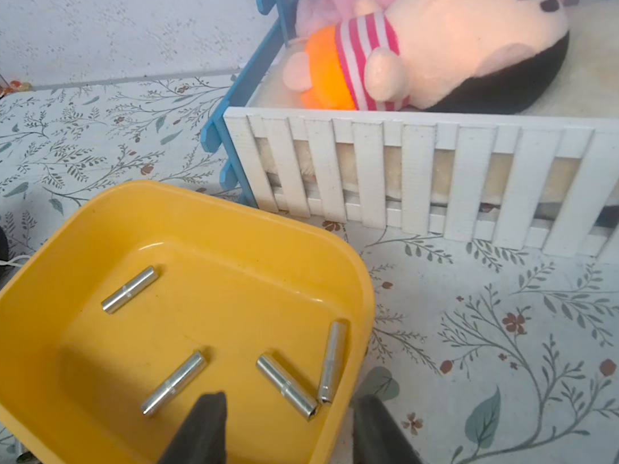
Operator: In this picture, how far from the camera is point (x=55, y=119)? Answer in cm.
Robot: 53 cm
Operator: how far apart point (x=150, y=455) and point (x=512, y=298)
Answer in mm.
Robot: 250 mm
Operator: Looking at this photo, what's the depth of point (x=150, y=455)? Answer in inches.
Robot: 10 in
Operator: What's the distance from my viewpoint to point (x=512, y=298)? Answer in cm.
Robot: 26 cm
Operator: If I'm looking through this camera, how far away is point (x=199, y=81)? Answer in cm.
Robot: 51 cm
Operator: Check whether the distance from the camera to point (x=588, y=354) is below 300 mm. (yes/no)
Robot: Yes
